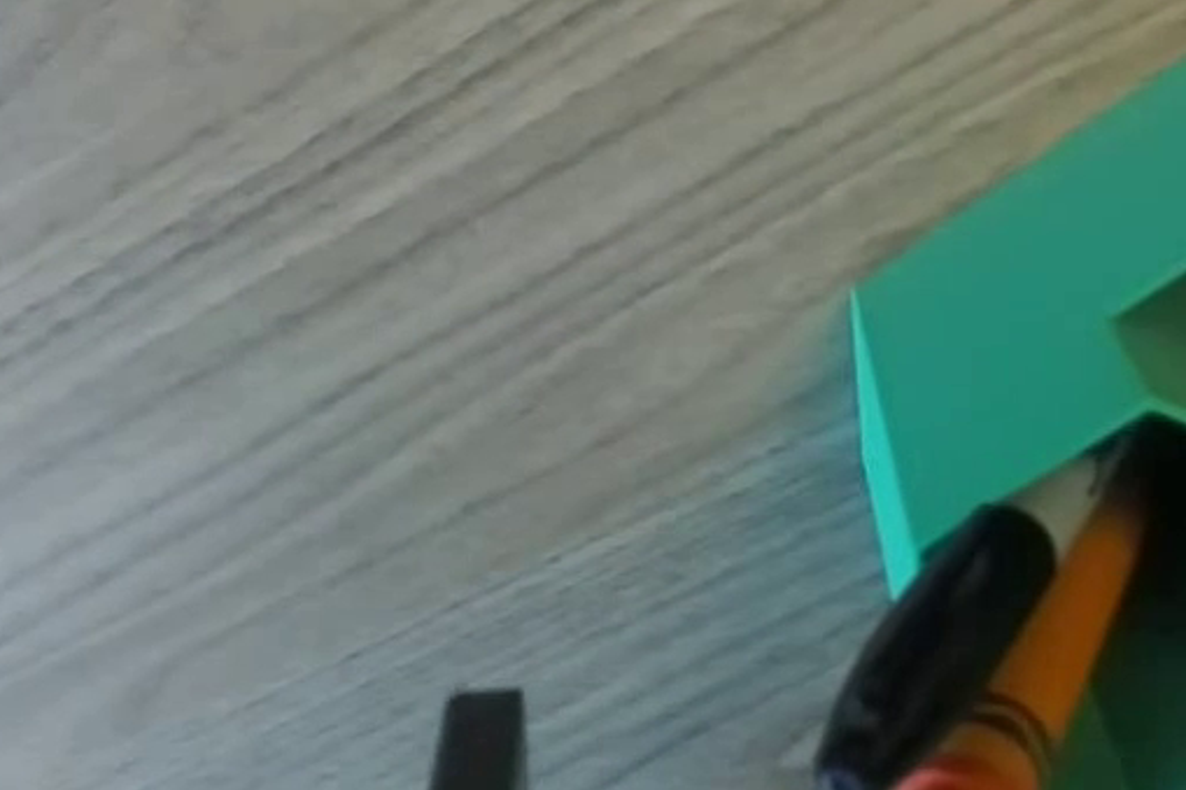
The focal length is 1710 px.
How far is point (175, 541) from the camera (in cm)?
29.4
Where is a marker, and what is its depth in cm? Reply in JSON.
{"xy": [942, 639], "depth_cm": 17.5}
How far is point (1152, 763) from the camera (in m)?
0.219
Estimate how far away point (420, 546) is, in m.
0.291
